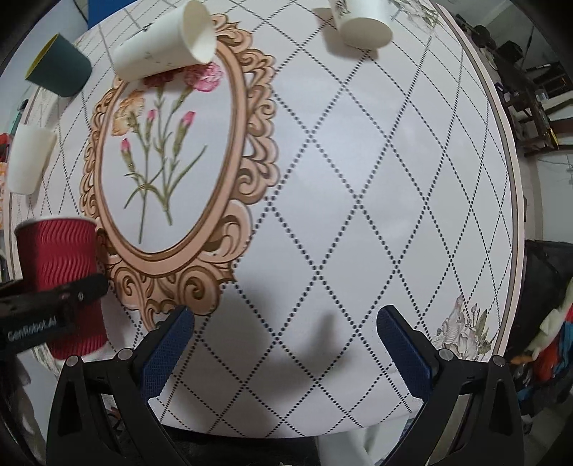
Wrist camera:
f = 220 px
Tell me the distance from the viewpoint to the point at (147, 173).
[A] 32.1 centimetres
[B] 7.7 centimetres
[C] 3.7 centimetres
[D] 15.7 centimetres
[D] 15.7 centimetres
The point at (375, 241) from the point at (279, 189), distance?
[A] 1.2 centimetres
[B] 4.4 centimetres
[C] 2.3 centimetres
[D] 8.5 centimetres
[D] 8.5 centimetres
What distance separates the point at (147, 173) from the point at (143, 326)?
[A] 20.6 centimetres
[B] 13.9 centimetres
[B] 13.9 centimetres
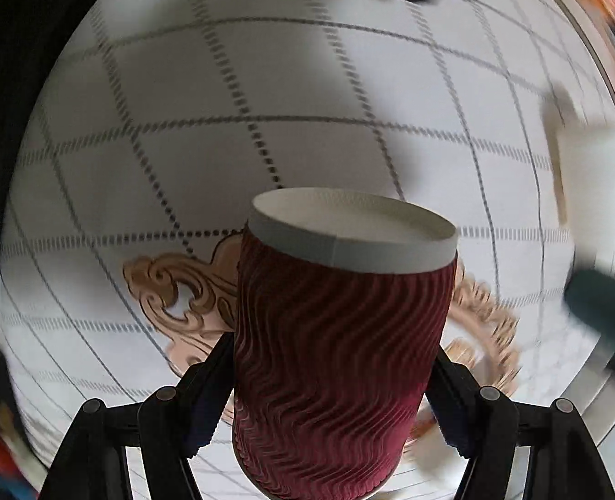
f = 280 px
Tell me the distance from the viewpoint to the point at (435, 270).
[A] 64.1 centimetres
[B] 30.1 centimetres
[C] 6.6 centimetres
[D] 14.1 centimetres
[C] 6.6 centimetres
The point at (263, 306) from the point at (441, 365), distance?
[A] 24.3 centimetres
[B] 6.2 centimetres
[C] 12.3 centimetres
[B] 6.2 centimetres
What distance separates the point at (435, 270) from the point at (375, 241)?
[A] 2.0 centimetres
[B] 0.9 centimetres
[A] 2.0 centimetres
